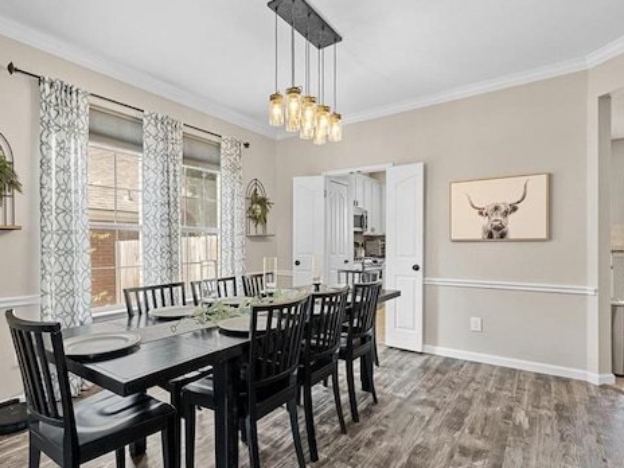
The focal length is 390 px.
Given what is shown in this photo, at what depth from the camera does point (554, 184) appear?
3.95 meters

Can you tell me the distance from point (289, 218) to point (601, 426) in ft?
12.8

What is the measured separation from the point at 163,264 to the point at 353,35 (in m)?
2.67

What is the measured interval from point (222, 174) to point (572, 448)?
4016mm

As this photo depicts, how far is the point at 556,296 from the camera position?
12.9 feet

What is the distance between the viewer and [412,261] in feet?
15.1

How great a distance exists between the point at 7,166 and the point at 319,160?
3598mm

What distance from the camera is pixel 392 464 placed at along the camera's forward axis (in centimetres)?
224

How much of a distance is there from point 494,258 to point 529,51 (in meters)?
1.93

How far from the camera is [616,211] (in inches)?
245

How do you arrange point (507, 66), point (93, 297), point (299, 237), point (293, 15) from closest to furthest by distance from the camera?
point (293, 15), point (93, 297), point (507, 66), point (299, 237)

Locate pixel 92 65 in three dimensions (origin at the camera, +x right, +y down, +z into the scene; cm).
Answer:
(-196, -149, 330)

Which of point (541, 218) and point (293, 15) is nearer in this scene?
point (293, 15)

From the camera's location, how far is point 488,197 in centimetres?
421

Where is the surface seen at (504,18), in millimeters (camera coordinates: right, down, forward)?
(1393, -1577, 3057)

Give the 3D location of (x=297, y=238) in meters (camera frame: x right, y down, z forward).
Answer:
(-0.22, 0.07, 5.37)

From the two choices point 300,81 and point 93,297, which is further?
point 300,81

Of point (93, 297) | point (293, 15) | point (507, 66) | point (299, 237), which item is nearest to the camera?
point (293, 15)

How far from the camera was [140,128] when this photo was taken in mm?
3721

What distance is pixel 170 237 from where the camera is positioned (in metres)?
3.82

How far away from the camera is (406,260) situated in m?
4.63

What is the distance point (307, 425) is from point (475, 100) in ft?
12.2

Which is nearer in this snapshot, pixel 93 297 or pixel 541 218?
pixel 93 297
